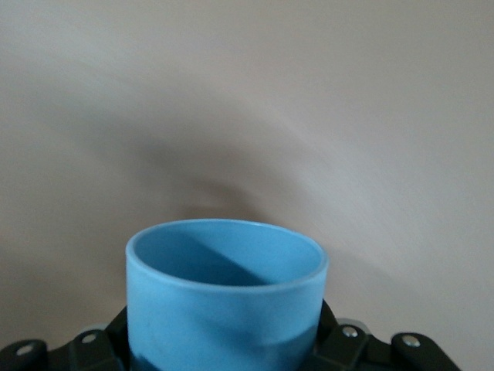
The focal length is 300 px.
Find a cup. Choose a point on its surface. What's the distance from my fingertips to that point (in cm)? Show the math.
Where the fingertips would meet: pixel (229, 295), depth ≈ 16.4 cm
Cup: pixel (225, 293), depth ≈ 8.5 cm
Ahead = object depth - fingertip depth = 8.5 - 16.4 = -7.9 cm
Right of the fingertips ≈ 0.4 cm
Down from the fingertips ≈ -2.9 cm
Distance = √(ahead² + right² + down²) = √((-7.9)² + 0.4² + (-2.9)²) = 8.4 cm
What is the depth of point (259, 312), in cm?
8.8
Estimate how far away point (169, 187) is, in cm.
19.2
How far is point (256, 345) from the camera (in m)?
0.09
